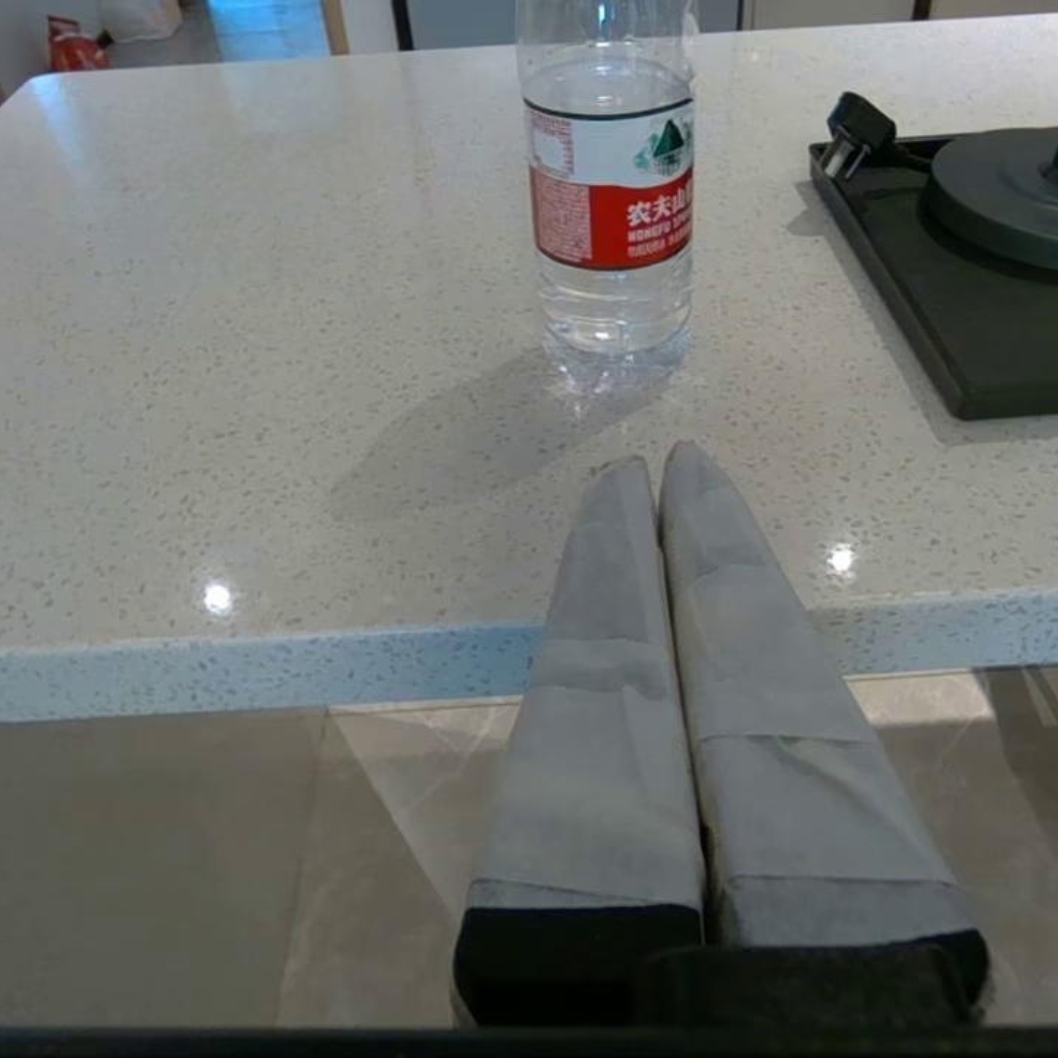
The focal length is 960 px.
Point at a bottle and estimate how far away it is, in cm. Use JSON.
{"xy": [607, 71], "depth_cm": 32.0}
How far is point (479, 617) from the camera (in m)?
0.323
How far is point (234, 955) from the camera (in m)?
0.984
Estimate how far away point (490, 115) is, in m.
0.642
